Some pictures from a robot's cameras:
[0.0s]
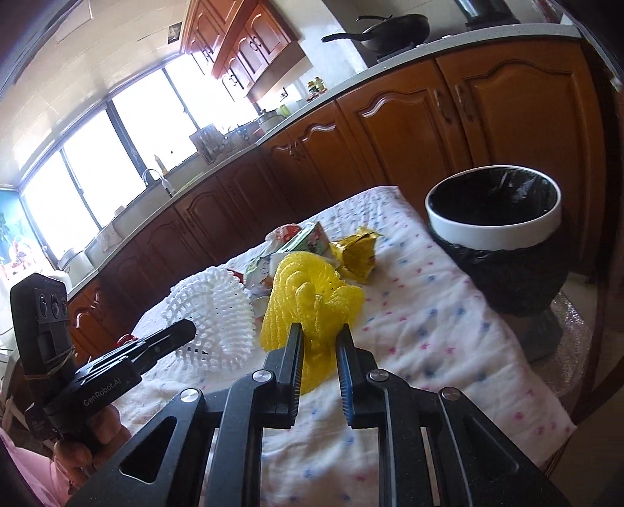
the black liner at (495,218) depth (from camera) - 0.31 meters
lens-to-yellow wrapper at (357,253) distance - 0.26 meters
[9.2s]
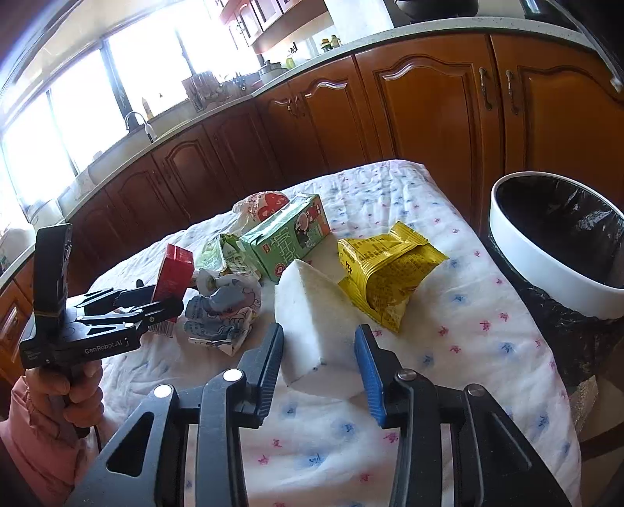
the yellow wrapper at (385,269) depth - 0.13 meters
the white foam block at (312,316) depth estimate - 0.11 meters
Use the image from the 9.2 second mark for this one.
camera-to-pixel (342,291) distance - 0.15 meters
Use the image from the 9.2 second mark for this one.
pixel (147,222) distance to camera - 1.14 meters
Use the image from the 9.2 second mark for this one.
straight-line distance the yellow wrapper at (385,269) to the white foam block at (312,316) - 0.05 meters
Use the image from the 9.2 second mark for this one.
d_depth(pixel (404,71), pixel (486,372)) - 0.36 meters
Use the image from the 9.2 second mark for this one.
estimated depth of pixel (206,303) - 0.16 meters
